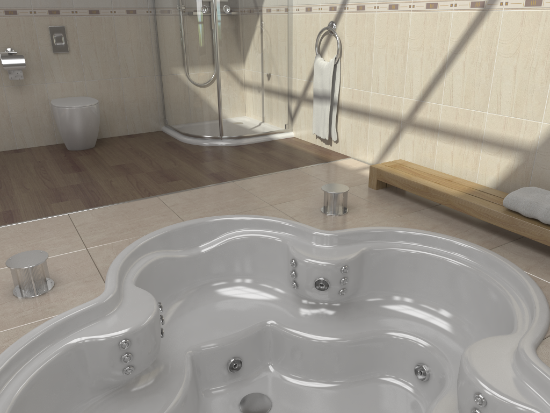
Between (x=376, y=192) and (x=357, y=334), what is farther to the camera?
(x=376, y=192)

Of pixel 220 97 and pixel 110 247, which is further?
pixel 220 97

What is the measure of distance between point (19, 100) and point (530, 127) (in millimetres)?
3634

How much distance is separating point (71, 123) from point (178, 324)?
2078mm

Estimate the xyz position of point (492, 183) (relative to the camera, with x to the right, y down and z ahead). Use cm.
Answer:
(119, -13, 259)

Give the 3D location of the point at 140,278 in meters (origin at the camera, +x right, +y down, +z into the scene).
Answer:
(-0.60, 0.32, 2.12)

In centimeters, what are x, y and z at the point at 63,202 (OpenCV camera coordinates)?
(-123, -2, 277)

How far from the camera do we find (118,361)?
68.0 inches

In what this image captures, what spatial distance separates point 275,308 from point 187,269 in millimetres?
492

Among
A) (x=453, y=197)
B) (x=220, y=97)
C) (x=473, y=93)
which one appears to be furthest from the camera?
(x=220, y=97)

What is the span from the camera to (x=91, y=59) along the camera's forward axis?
13.1 feet

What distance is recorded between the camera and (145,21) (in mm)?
4111

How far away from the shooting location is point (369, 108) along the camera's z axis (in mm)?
3303

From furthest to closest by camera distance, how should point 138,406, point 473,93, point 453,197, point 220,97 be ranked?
point 220,97, point 473,93, point 453,197, point 138,406

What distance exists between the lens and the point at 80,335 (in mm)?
1685

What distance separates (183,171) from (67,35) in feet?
5.32

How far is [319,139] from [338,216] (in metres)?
1.48

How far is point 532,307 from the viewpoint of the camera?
5.71ft

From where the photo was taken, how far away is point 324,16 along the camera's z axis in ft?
11.6

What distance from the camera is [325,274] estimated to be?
219 cm

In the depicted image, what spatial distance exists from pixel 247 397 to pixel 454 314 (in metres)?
1.04

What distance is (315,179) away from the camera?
3.10 m

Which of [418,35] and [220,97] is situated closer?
[418,35]
